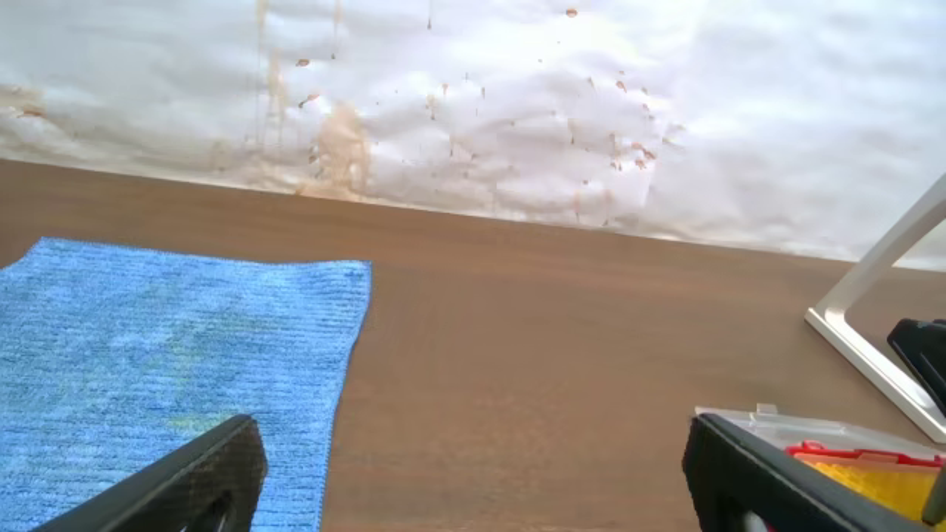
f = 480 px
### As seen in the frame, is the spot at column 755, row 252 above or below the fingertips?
above

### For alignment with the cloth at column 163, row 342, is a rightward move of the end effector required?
no

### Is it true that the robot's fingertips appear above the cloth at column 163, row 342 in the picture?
no

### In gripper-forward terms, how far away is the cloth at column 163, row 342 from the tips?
20.8 cm

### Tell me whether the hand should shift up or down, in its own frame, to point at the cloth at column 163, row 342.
down

